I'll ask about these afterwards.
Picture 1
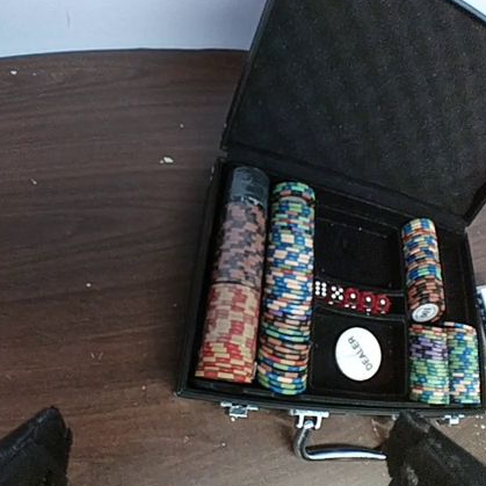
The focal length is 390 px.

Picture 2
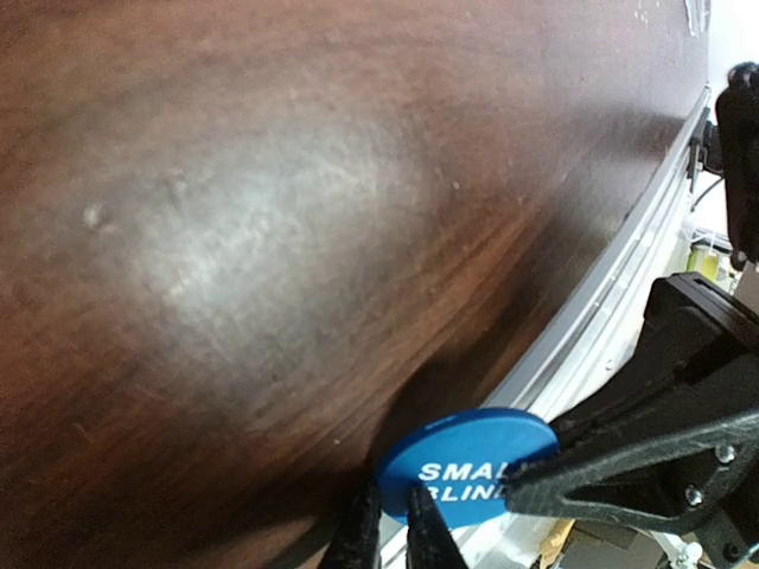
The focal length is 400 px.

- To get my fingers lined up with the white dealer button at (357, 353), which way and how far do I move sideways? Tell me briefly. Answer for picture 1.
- 11.4 cm to the right.
